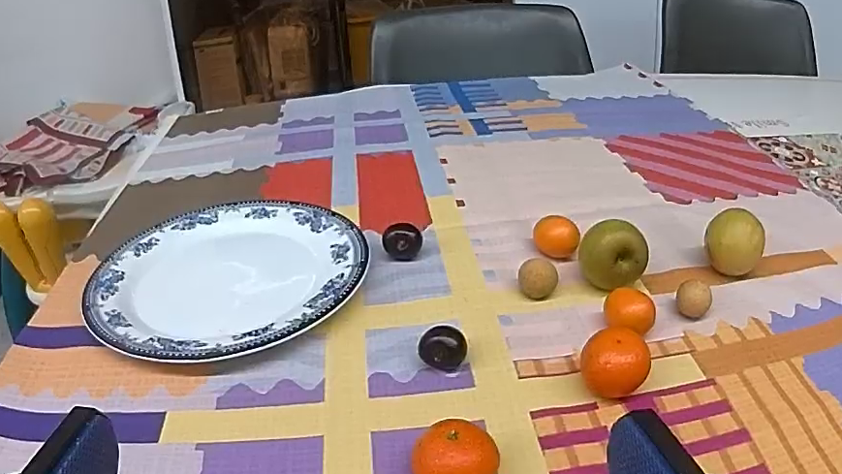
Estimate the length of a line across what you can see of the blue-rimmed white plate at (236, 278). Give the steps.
Physical size ~ 21.6 cm
Edge pixels: (84, 316), (366, 245)
Apparent size = sqrt((366 - 84)**2 + (316 - 245)**2) = 291 px
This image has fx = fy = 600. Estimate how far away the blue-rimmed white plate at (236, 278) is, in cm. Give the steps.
Distance = focal length * physical size / apparent size = 600 * 21.6 / 291 = 44.5 cm
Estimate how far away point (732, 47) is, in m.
0.979
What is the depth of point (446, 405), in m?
0.320
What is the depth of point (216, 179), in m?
0.629
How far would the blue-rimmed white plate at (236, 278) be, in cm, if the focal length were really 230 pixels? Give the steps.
Distance = focal length * physical size / apparent size = 230 * 21.6 / 291 = 17.1 cm
